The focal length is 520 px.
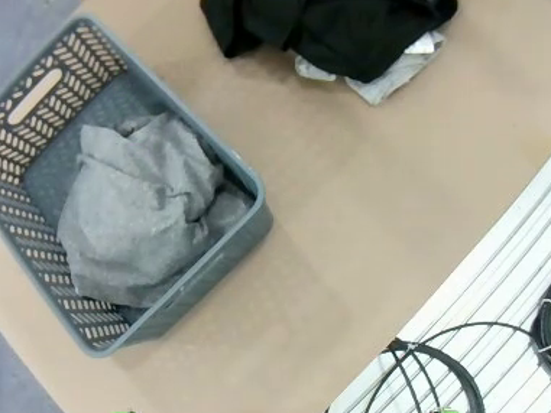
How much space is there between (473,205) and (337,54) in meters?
0.21

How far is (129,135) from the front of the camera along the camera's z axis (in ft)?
1.80

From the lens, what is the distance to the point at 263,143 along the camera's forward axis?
0.58m

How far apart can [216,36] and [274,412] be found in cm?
43.0

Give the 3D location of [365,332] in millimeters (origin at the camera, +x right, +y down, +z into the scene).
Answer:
(93, 130, 526)

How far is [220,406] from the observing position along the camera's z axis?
1.743ft

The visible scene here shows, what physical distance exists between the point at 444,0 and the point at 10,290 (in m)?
0.63

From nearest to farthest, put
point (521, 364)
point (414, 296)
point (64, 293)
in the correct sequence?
point (64, 293) → point (414, 296) → point (521, 364)

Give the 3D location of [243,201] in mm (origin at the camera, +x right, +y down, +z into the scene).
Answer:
(-33, -6, 551)

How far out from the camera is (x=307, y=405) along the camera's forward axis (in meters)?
0.52

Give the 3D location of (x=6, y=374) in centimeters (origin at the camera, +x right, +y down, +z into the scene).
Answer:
(-87.6, 53.5, 148.6)

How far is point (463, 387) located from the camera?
0.62 m

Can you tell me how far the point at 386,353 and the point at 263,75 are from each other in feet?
1.25

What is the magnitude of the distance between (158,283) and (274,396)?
6.68 inches

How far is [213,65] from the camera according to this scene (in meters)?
0.62

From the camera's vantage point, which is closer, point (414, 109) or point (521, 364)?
point (414, 109)

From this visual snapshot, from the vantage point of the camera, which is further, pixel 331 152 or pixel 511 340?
pixel 511 340

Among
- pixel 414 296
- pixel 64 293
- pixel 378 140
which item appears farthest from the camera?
pixel 378 140

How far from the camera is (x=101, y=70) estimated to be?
1.966 feet

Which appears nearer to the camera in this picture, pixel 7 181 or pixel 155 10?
pixel 7 181

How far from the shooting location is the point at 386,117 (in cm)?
57.0

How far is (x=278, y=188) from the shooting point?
57.2 cm

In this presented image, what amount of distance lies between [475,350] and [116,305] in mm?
455
